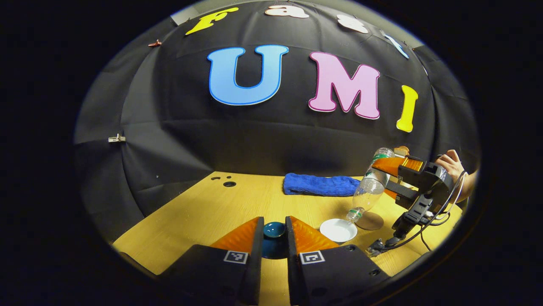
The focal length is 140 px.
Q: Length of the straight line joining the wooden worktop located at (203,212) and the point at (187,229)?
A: 8.8 centimeters
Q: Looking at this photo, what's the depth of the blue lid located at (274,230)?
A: 11.6 centimeters
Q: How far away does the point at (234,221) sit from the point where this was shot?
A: 30.5 centimeters
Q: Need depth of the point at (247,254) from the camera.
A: 6.3 centimeters
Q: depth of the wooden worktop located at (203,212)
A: 31.8 centimeters
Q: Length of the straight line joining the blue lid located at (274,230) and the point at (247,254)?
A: 5.7 centimeters
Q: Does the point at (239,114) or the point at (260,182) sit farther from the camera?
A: the point at (260,182)
